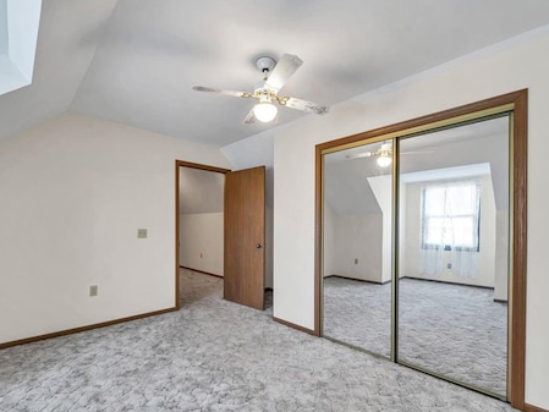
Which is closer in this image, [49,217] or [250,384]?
[250,384]

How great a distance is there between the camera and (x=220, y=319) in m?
3.35

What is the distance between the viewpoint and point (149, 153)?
3.63 m

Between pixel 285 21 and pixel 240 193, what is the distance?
2648 millimetres

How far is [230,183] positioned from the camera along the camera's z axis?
431 centimetres

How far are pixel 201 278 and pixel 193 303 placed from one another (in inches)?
81.1

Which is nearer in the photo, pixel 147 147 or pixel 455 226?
pixel 455 226

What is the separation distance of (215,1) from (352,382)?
8.57 ft

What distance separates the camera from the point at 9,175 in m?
2.64

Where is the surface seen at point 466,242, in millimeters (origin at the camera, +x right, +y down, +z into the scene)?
(1619, 324, 2407)

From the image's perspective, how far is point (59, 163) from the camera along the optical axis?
9.67 ft

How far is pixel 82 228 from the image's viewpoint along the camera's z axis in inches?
120

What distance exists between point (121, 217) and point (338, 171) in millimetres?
2581

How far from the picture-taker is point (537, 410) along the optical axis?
168 cm

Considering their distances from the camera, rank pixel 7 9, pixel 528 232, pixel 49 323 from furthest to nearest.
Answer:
1. pixel 49 323
2. pixel 528 232
3. pixel 7 9

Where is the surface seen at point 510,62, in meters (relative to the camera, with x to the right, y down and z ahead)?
(1.53, -0.92, 1.94)

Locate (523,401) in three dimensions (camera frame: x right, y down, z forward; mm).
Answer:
(1570, 1242, 1730)

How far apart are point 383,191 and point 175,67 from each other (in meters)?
2.05

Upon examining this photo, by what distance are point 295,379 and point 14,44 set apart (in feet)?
9.13

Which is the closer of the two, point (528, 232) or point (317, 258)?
point (528, 232)

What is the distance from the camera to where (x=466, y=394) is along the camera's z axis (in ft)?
6.23

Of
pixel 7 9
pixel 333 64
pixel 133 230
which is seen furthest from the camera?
pixel 133 230

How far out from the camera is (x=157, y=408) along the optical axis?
1682 millimetres
